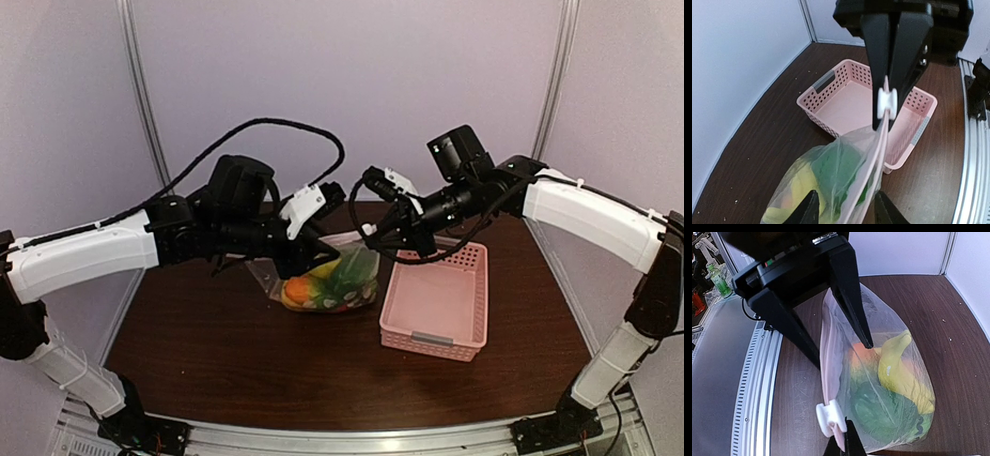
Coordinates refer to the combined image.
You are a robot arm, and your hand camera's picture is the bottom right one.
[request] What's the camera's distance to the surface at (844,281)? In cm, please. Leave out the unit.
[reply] 10.8
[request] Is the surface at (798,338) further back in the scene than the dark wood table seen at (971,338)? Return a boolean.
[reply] false
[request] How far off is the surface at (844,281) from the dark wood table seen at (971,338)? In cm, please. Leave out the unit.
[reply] 51.7
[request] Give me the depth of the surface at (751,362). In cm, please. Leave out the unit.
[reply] 43.6
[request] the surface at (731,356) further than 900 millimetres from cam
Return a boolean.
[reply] false
